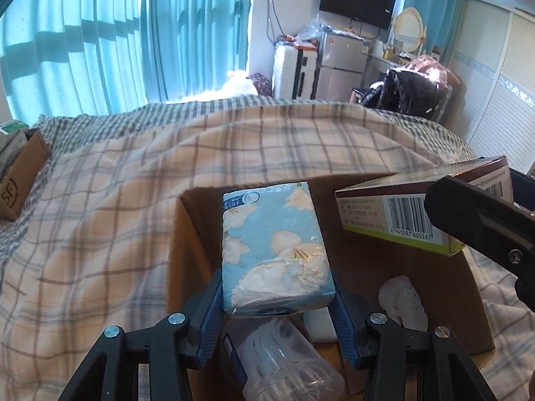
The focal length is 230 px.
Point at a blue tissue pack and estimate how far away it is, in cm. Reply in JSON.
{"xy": [276, 245], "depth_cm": 10.6}
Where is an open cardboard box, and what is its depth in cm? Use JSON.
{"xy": [181, 245], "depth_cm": 14.9}
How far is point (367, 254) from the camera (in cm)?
25.6
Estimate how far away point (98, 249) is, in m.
0.21
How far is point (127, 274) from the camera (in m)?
0.20
